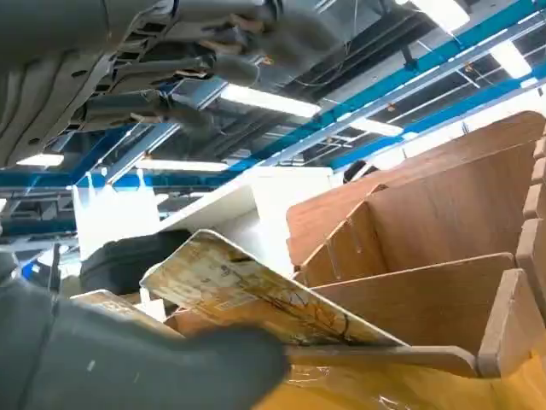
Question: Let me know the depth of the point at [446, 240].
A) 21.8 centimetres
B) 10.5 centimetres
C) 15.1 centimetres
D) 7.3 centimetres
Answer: A) 21.8 centimetres

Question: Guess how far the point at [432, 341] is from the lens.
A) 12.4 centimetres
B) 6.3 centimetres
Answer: A) 12.4 centimetres

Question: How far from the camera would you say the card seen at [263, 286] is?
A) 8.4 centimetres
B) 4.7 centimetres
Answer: A) 8.4 centimetres

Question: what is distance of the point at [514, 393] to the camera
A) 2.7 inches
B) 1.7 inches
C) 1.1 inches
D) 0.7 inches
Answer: A) 2.7 inches

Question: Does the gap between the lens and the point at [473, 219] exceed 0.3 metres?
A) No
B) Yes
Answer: A) No

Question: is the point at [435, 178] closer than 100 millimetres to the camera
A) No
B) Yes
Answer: A) No

